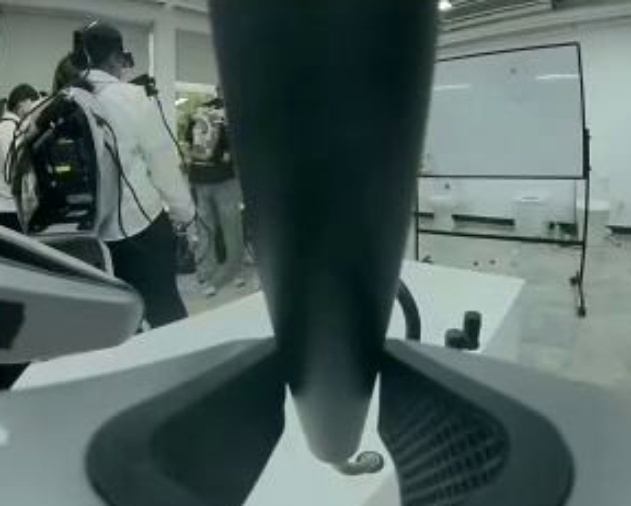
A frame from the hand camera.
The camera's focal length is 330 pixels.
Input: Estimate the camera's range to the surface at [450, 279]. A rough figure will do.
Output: about 1.1 metres
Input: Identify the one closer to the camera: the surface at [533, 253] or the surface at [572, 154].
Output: the surface at [572, 154]
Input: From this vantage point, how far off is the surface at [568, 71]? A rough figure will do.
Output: about 1.5 metres
